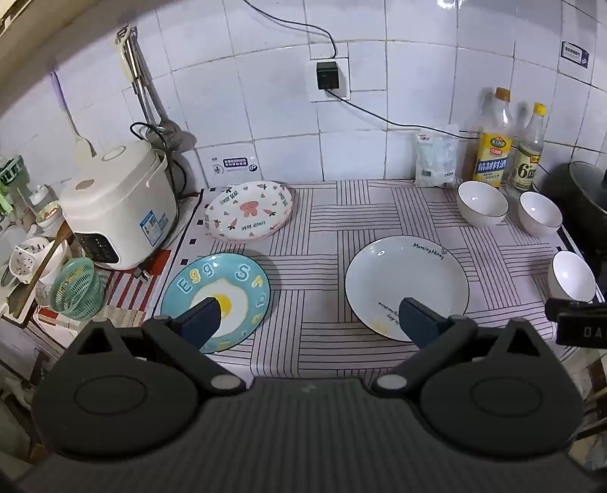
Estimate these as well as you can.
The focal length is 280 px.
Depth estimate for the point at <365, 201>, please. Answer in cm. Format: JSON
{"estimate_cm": 63.9}
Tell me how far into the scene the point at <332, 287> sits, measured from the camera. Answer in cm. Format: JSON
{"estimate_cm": 48.8}
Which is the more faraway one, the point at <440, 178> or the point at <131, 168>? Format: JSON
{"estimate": "point at <440, 178>"}
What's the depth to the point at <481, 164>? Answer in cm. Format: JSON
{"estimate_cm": 53.5}
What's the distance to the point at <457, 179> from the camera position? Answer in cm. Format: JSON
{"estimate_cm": 62.8}
